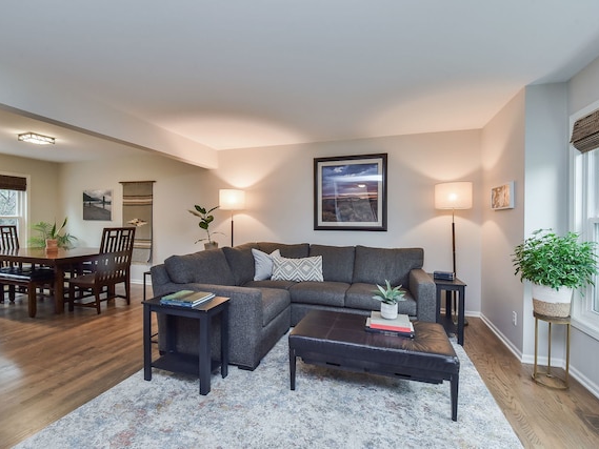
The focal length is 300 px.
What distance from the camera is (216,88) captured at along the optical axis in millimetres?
2687

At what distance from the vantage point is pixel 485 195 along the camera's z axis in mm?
3636

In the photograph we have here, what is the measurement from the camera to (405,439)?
1.67 meters

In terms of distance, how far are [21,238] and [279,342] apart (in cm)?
585

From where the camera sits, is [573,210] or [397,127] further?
[397,127]

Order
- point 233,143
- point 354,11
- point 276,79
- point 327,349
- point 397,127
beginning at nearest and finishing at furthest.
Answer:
1. point 354,11
2. point 327,349
3. point 276,79
4. point 397,127
5. point 233,143

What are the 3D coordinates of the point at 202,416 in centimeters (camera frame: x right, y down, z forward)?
(-59, 118, 184)

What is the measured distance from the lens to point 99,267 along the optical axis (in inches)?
156

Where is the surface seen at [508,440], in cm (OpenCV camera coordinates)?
(116, 119, 165)

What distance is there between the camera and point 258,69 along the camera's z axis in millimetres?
2353

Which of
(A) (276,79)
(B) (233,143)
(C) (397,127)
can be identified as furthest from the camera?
(B) (233,143)

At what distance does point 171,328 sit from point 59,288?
7.56 feet

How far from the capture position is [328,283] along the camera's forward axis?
3.53m

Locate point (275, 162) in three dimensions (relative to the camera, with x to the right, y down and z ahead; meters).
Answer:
(-0.37, -0.96, 4.65)

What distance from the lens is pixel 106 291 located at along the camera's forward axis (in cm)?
443

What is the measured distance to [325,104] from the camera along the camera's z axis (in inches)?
120

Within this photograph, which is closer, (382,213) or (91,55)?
(91,55)

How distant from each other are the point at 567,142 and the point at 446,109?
1.10 m

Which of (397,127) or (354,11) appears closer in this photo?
(354,11)

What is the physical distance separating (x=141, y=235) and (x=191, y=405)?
4287mm

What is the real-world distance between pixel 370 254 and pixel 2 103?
3.68 metres

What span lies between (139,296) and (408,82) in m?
4.71

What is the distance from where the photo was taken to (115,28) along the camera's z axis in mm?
1857
